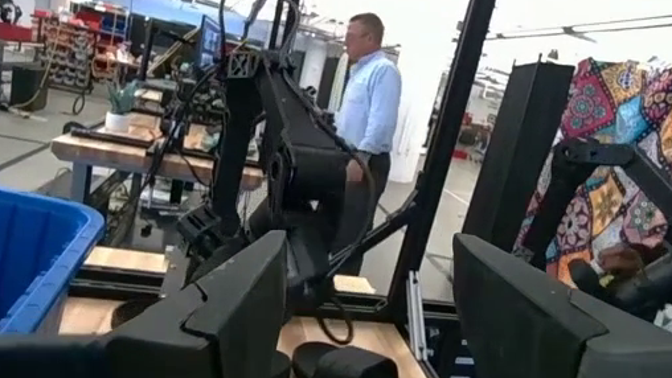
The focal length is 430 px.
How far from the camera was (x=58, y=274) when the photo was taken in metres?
0.37

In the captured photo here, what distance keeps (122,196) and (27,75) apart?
342.8 centimetres

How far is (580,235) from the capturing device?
9.404ft

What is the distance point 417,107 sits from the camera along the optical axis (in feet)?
16.76

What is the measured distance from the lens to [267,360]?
87 millimetres

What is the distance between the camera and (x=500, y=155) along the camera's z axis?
319.0 centimetres

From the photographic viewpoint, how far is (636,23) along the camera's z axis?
153.87 inches

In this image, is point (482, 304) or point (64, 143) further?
point (64, 143)

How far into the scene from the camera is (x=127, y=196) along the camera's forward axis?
2371 mm

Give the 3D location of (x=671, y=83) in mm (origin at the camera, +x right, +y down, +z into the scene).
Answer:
(1754, -550, 2196)

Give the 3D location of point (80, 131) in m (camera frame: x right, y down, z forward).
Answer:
(-0.996, -0.224, 1.655)

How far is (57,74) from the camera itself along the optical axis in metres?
4.84

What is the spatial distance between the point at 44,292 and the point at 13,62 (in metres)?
5.59

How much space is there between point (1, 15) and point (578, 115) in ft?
19.05

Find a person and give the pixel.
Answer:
(367,110)

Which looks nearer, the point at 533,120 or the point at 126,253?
the point at 126,253

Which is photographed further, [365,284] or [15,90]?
[15,90]

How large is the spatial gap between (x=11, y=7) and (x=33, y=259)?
573.2 centimetres
